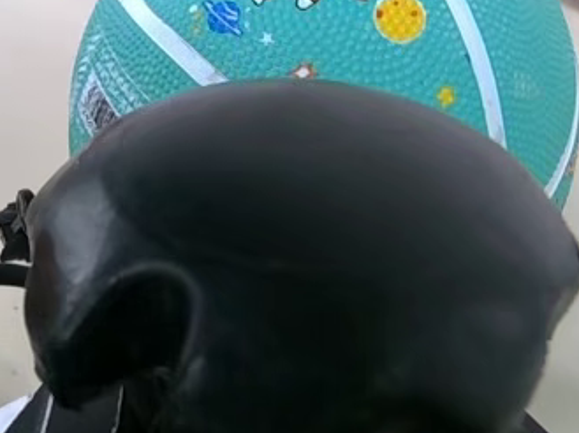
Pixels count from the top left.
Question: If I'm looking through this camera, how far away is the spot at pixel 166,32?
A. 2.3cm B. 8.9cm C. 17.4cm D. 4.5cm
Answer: C

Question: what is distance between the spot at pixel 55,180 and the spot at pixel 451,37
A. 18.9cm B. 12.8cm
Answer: B

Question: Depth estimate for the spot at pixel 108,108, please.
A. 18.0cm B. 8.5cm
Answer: A

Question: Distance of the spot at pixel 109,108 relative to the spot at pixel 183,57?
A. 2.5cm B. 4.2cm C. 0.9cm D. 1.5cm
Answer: A

